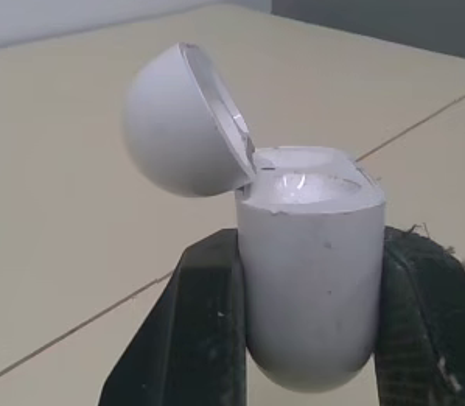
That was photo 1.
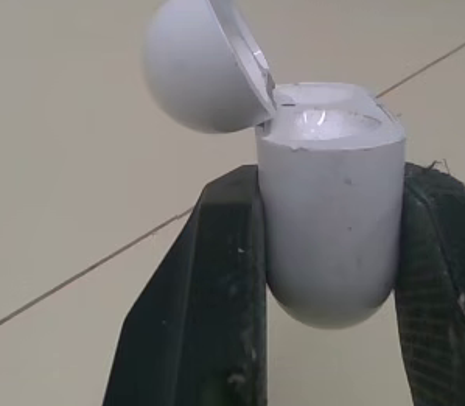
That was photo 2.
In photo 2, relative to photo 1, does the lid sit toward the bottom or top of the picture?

top

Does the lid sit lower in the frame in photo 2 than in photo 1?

no

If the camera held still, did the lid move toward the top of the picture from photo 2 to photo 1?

no

